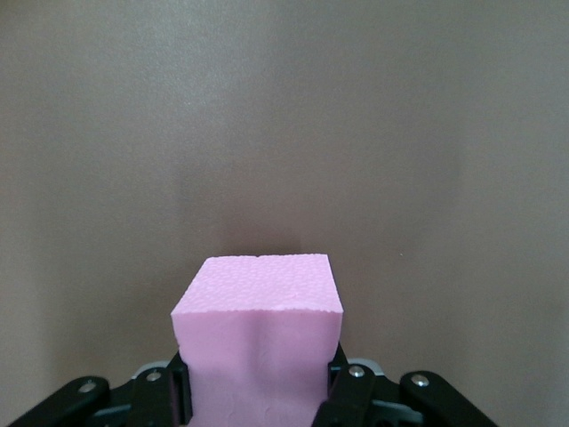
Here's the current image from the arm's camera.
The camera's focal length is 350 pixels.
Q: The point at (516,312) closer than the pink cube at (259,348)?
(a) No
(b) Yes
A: a
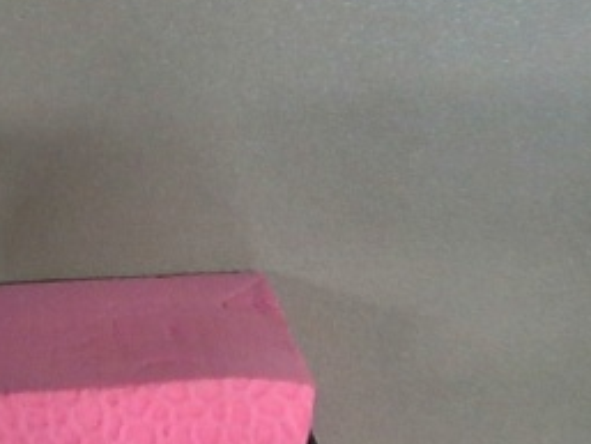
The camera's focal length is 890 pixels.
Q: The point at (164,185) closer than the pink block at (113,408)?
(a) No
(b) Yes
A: a
